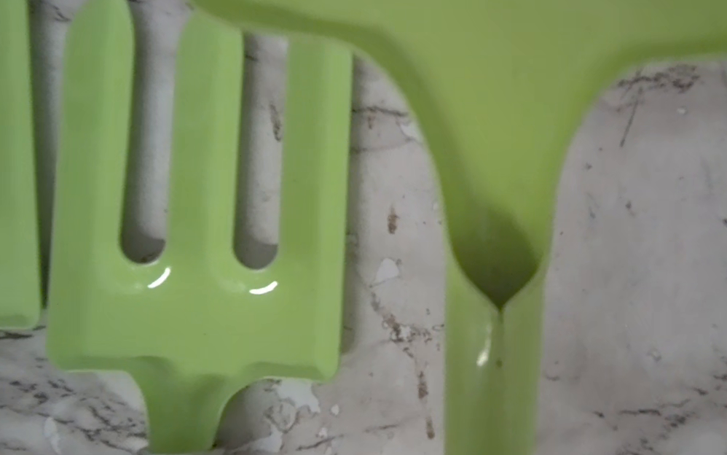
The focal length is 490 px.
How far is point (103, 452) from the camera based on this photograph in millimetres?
134

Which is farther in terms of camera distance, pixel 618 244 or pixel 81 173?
pixel 81 173

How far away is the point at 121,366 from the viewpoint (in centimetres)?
13.0

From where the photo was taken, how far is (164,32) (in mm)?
146

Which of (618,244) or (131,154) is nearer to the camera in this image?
(618,244)

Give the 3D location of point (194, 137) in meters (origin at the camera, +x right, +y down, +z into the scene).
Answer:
(-0.039, -0.019, 0.137)

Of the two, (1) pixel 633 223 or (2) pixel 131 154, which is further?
(2) pixel 131 154

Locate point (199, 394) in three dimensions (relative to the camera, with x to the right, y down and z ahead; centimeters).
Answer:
(-3.8, 3.9, 12.6)

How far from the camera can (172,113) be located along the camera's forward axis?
0.470 ft

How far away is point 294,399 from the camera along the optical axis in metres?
0.13

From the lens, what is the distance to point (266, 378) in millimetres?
123

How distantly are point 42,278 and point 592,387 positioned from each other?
0.461ft

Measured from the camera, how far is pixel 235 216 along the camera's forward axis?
0.14m

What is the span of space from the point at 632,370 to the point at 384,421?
6.5cm

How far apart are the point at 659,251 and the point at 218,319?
11.3 cm

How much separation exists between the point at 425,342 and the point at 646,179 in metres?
0.07

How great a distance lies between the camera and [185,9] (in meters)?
0.15

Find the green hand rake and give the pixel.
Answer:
[484,57]
